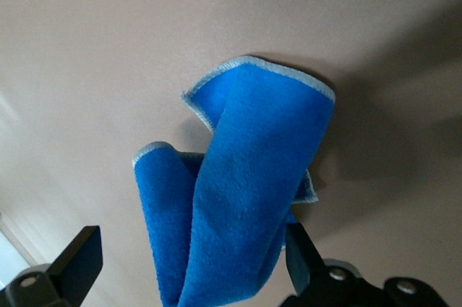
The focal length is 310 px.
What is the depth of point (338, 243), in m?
0.229
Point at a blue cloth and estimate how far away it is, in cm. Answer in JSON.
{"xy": [216, 205], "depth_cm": 15.9}
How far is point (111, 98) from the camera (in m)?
0.302
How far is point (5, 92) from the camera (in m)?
0.445
